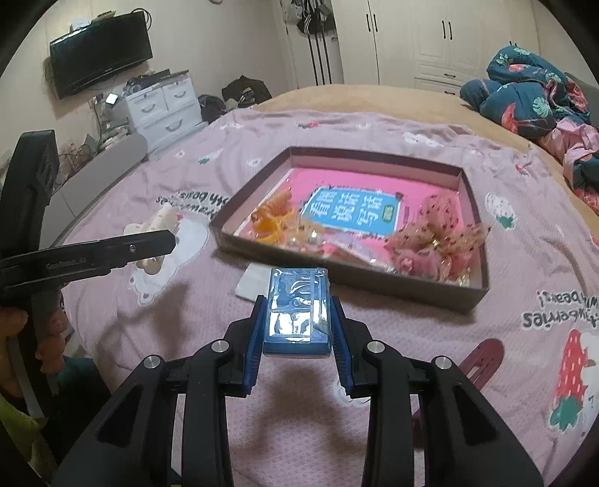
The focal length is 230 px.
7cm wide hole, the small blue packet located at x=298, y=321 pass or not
yes

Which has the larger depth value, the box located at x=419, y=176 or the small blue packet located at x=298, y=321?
the box

